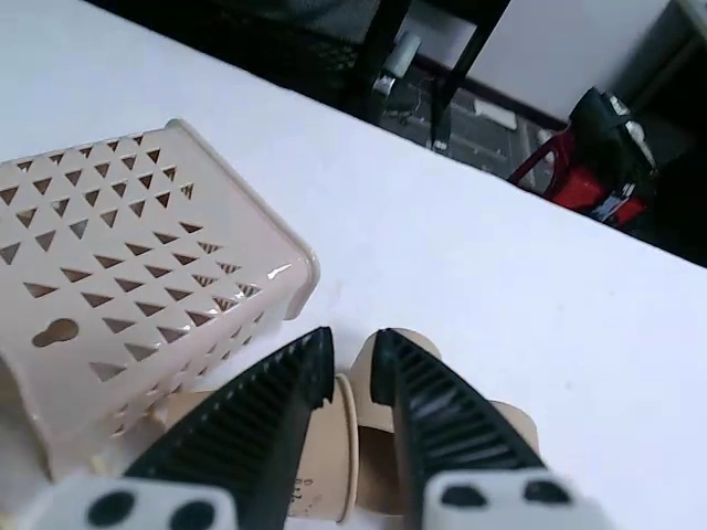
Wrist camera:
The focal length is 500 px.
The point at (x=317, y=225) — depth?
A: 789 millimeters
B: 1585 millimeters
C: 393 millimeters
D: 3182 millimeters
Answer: C
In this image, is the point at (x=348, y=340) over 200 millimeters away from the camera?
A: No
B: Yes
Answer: B
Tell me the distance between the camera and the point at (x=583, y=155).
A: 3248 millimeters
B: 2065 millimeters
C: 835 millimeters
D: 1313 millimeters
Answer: D
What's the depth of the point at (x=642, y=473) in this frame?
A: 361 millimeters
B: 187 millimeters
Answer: A
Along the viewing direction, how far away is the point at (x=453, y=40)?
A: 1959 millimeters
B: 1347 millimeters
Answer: A
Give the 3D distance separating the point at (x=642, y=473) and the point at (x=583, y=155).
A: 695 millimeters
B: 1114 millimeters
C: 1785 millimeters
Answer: B
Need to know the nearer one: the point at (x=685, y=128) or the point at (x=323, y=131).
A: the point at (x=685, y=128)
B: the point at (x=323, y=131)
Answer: B
